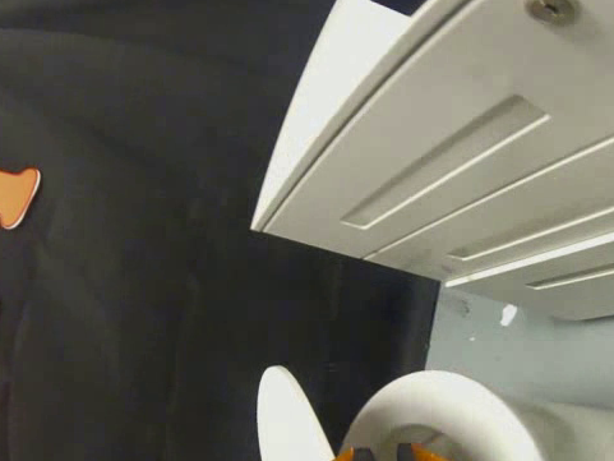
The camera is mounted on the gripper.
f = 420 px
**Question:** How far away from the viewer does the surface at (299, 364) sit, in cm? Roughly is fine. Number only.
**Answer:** 99

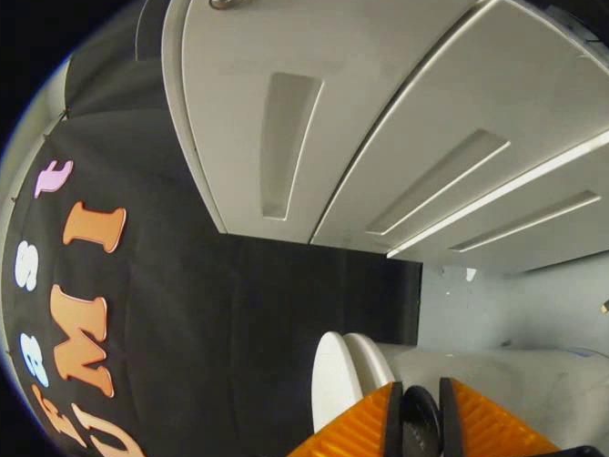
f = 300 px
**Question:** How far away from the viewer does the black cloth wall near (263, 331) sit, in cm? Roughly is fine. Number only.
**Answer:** 92

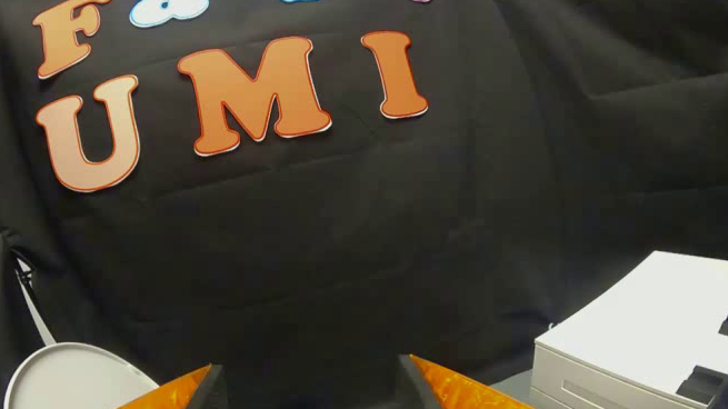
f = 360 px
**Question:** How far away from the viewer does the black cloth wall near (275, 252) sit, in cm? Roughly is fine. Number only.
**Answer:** 98

